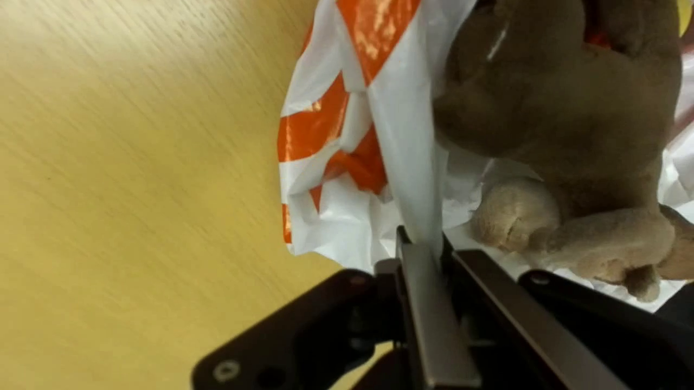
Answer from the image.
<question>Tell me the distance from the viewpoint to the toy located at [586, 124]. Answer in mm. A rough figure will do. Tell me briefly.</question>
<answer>From the viewpoint of this photo, the toy located at [586, 124] is 153 mm away.</answer>
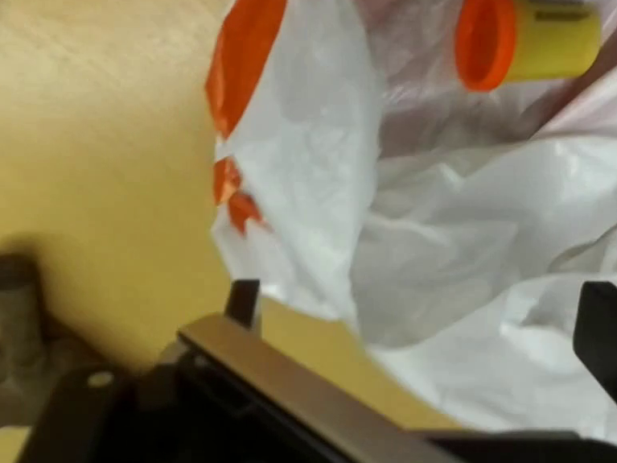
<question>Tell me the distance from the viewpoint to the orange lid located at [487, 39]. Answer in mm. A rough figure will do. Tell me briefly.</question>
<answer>From the viewpoint of this photo, the orange lid located at [487, 39] is 294 mm away.</answer>
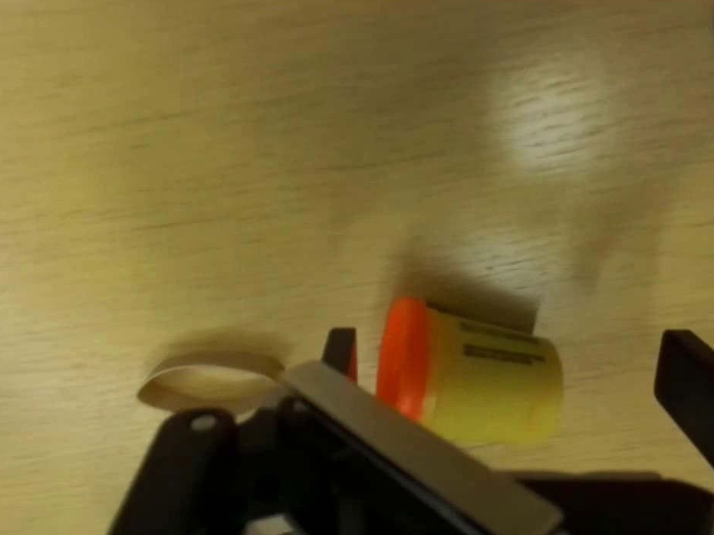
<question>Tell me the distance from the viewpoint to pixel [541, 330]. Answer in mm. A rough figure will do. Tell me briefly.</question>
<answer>From the viewpoint of this photo, pixel [541, 330] is 205 mm away.</answer>
